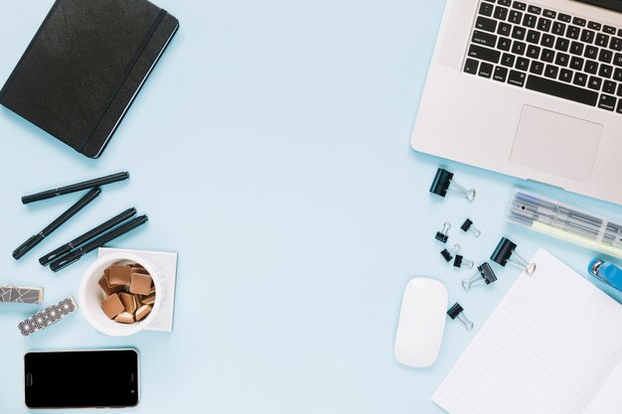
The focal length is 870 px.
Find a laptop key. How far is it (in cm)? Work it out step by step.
Location: (561, 90)
Edge pixels: (527, 80), (597, 100)
Size in the image = sqrt((597 - 527)^2 + (100 - 80)^2) = 73 px
Actual size ≈ 9.1 cm
Distance = focal length * actual size / size in the image = 870 * 9.1 / 73 = 108.5 cm
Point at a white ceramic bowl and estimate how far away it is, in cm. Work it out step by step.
Location: (97, 295)
Edge pixels: (95, 328), (135, 255)
Size in the image = sqrt((135 - 95)^2 + (328 - 255)^2) = 83 px
Actual size ≈ 9.9 cm
Distance = focal length * actual size / size in the image = 870 * 9.9 / 83 = 103.8 cm
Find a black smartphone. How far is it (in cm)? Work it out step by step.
Location: (81, 379)
Edge pixels: (24, 380), (137, 377)
Size in the image = sqrt((137 - 24)^2 + (380 - 377)^2) = 113 px
Actual size ≈ 14.4 cm
Distance = focal length * actual size / size in the image = 870 * 14.4 / 113 = 110.9 cm
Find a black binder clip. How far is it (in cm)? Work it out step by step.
Location: (447, 182)
Edge pixels: (434, 179), (474, 197)
Size in the image = sqrt((474 - 434)^2 + (197 - 179)^2) = 44 px
Actual size ≈ 5.5 cm
Distance = focal length * actual size / size in the image = 870 * 5.5 / 44 = 108.8 cm
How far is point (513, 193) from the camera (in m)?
1.11
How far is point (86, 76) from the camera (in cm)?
108.6
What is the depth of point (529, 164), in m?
1.09
